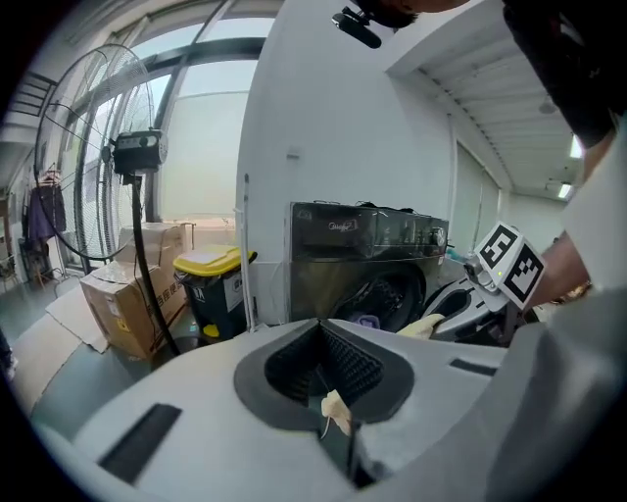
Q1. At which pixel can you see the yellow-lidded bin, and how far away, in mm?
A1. column 214, row 284, 650 millimetres

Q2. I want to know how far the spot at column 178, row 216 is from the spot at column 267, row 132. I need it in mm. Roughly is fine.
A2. Close to 1026 millimetres.

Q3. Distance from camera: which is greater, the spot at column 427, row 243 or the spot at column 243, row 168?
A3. The spot at column 243, row 168, by depth.

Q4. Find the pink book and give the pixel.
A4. This photo doesn't show any pink book.

